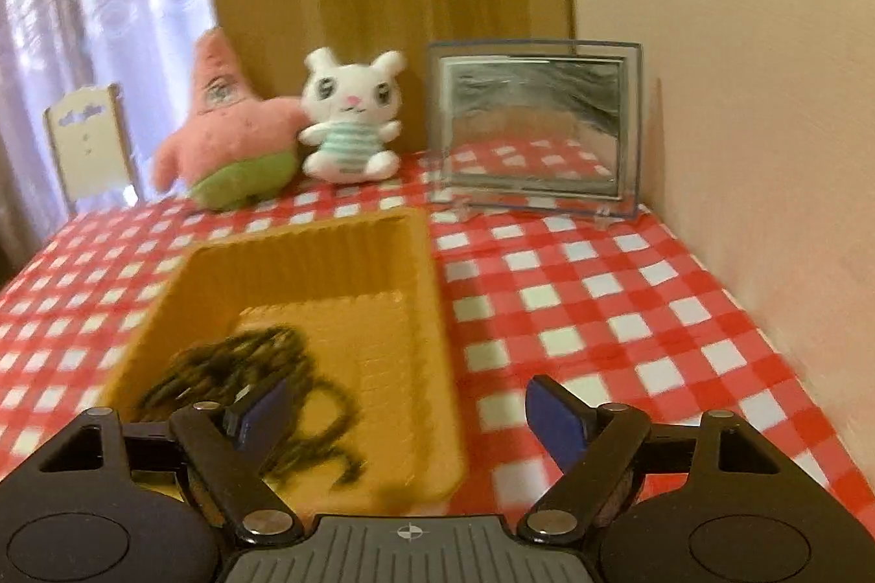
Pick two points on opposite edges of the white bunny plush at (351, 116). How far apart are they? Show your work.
Real size ≈ 10.9 cm
Edges: (306, 114), (393, 118)
Apparent size = √((393 - 306)² + (118 - 114)²) = 87 px
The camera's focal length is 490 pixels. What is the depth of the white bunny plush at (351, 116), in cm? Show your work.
Distance from the camera = focal length · real size / apparent size = 490 · 10.9 / 87 = 61.4 cm
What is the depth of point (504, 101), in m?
0.45
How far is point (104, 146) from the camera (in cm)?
134.5
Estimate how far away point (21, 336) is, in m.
0.41
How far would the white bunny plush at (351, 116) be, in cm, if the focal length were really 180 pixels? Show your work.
Distance from the camera = focal length · real size / apparent size = 180 · 10.9 / 87 = 22.6 cm
